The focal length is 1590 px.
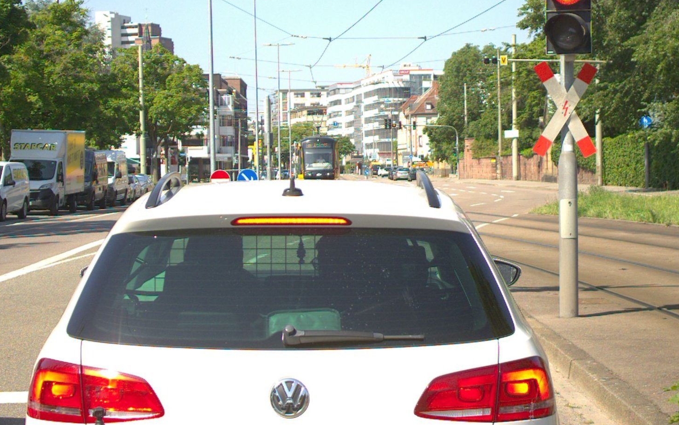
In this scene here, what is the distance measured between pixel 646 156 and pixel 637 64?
12088mm

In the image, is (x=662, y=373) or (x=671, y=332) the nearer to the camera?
(x=662, y=373)

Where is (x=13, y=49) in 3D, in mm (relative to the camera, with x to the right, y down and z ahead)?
(-11572, -5760, 56436)

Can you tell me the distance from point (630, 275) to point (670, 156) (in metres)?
49.6

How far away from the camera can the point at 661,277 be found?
18.7 metres

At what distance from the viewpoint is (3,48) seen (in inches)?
2109

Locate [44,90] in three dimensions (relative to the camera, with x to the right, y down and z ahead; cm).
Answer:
(-1201, -491, 6476)

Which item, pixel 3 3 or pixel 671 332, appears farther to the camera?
pixel 3 3

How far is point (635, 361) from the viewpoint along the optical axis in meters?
10.8

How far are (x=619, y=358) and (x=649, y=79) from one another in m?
49.5

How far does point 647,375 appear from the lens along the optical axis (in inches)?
396

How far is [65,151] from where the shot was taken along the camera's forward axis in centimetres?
5879

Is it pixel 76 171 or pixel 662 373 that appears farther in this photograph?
pixel 76 171

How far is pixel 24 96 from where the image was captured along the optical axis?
64.4 meters

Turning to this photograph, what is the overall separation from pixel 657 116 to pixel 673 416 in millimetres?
61243

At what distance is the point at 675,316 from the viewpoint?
13995 mm

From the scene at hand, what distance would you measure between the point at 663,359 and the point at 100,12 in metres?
63.5

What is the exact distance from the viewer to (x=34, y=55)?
2479 inches

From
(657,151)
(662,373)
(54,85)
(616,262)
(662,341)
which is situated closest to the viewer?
(662,373)

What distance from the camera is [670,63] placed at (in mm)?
52951

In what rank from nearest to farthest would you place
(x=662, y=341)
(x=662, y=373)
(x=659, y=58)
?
(x=662, y=373) < (x=662, y=341) < (x=659, y=58)

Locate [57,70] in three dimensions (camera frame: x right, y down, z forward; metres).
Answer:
(-11.69, -5.82, 65.94)

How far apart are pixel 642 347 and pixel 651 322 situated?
1785mm
